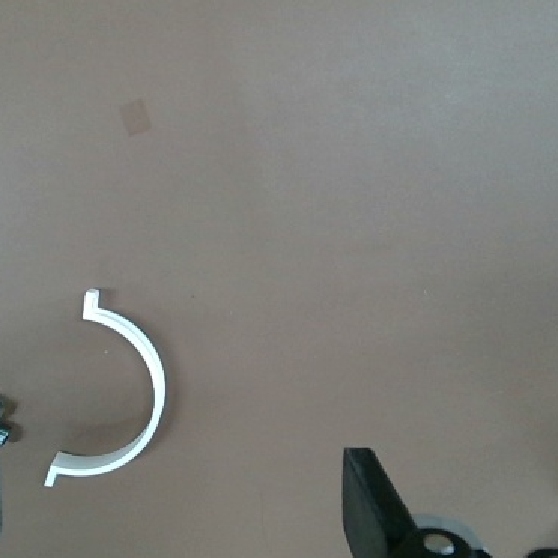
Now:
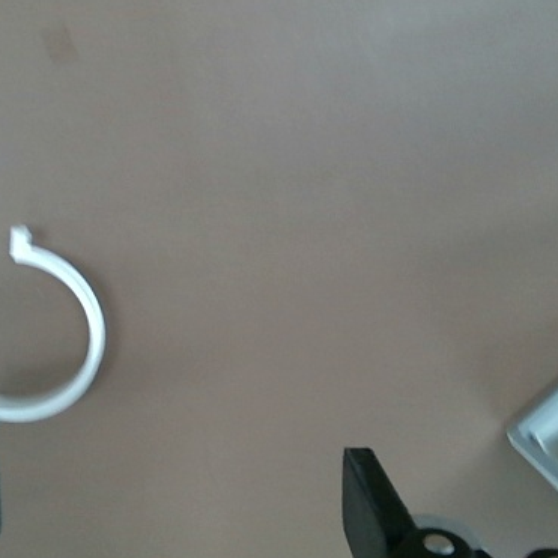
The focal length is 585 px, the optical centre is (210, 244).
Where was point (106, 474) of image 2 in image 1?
[161, 536]
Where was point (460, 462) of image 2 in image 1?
[527, 544]
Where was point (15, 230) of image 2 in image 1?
[87, 293]
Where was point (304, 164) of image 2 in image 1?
[366, 234]
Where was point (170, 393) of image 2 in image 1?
[228, 456]
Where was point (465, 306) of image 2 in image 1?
[529, 379]
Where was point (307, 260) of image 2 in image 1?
[368, 328]
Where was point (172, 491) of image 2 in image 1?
[227, 557]
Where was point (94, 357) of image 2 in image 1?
[153, 416]
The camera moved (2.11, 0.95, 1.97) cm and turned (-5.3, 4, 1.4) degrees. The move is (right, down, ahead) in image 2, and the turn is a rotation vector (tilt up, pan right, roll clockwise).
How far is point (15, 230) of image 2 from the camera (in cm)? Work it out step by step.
In image 1: (87, 293)
Lens distortion: small
Without the rotation = (87, 293) rotated by (5.3, -4, -1.4) degrees = (45, 243)
Disparity in x = 45 - 15 = 30 px
Pixels from centre = 45 - 210 = -165 px
Depth = (focal length * move right - pixels from centre * move ahead) / disparity = (585 * 2.11 - (-165) * 1.97) / 30 = (1234.35 - (-325.05)) / 30 = 1559.4 / 30 = 52.0 cm
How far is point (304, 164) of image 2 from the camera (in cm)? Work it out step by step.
In image 1: (366, 234)
Lens distortion: small
Without the rotation = (366, 234) rotated by (5.3, -4, -1.4) degrees = (323, 177)
Disparity in x = 323 - 304 = 19 px
Pixels from centre = 323 - 210 = 113 px
Depth = (focal length * move right - pixels from centre * move ahead) / disparity = (585 * 2.11 - 113 * 1.97) / 19 = (1234.35 - 222.61) / 19 = 1011.74 / 19 = 53.2 cm
